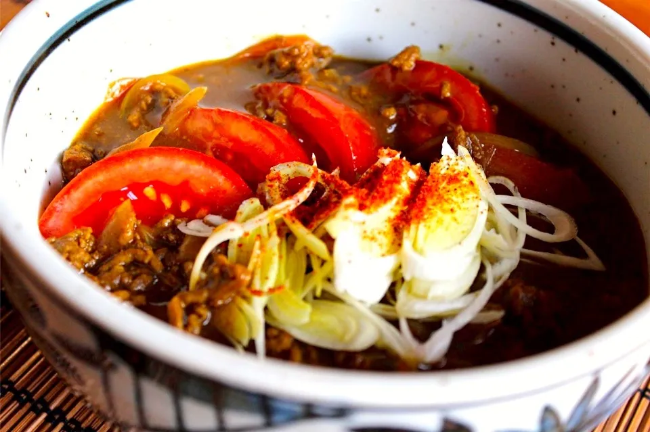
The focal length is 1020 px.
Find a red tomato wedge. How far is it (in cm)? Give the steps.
Position in the image: (146, 189)
Edges: (47, 207), (240, 177)
Apparent size = sqrt((240 - 47)^2 + (207 - 177)^2) = 195 px
Actual size: about 4.5 cm
Depth = focal length * actual size / apparent size = 1020 * 4.5 / 195 = 23.5 cm
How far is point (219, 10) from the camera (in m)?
0.282
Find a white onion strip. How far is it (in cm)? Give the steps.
Position in the image: (252, 223)
Edges: (190, 274), (317, 174)
Apparent size = sqrt((317 - 190)^2 + (274 - 174)^2) = 162 px
Actual size: about 3.4 cm
Depth = focal length * actual size / apparent size = 1020 * 3.4 / 162 = 21.4 cm
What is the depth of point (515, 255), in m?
0.228
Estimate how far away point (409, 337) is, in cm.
20.8
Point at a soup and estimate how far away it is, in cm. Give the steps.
Position in the image: (344, 214)
Edges: (63, 174), (644, 255)
Apparent size = sqrt((644 - 63)^2 + (255 - 174)^2) = 587 px
Actual size: about 13.2 cm
Depth = focal length * actual size / apparent size = 1020 * 13.2 / 587 = 22.9 cm
